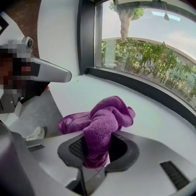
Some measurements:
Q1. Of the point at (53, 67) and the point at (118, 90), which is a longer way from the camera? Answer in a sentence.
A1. Between the point at (53, 67) and the point at (118, 90), the object deeper in the scene is the point at (118, 90).

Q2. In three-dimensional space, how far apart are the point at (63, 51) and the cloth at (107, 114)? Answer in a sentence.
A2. distance from the point at (63, 51) to the cloth at (107, 114) is roughly 17.0 in

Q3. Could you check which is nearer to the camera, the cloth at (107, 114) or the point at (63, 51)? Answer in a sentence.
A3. Of the cloth at (107, 114) and the point at (63, 51), the camera is closer to the cloth at (107, 114).

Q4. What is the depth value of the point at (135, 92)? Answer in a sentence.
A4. The range from the camera to the point at (135, 92) is 9.1 in.

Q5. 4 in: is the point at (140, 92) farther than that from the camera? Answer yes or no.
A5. yes

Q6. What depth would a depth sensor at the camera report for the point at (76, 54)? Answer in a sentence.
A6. From where the picture was taken, the point at (76, 54) is about 13.1 in away.

